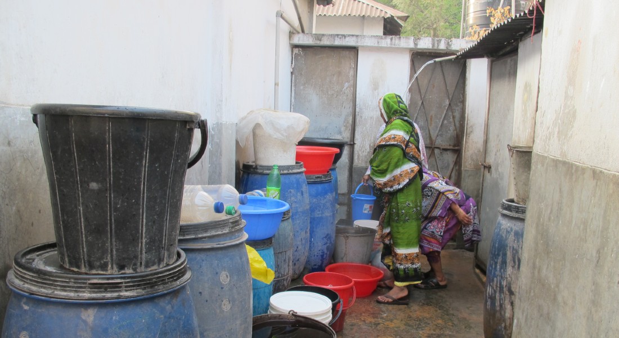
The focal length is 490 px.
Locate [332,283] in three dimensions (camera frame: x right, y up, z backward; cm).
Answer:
(21, -102, -434)

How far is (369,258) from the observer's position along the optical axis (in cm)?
541

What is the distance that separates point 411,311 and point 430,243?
0.76m

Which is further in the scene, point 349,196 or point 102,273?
point 349,196

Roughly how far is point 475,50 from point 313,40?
8.03ft

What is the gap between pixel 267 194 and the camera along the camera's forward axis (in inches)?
150

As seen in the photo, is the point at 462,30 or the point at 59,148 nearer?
the point at 59,148

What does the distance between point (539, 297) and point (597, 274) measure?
72 cm

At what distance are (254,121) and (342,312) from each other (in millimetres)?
1775

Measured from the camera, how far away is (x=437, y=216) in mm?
4930

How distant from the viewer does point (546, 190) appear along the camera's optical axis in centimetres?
237

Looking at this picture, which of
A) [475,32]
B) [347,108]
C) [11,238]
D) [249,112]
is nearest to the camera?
[11,238]

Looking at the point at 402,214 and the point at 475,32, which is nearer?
the point at 402,214

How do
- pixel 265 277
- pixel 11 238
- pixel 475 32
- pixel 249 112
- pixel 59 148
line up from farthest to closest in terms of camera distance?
pixel 475 32 > pixel 249 112 > pixel 265 277 > pixel 11 238 > pixel 59 148

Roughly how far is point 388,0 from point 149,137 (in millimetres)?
29621

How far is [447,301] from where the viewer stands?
4805 millimetres

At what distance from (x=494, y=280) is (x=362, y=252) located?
212cm

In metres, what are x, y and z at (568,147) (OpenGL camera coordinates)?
(1.13, 0.09, -2.13)

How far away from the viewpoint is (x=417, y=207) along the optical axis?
4609 millimetres

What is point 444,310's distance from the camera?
4.57 meters

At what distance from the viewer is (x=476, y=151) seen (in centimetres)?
697

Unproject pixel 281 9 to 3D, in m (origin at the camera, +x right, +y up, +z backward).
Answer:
(-0.38, 2.14, -6.52)

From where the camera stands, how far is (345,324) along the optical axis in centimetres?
411
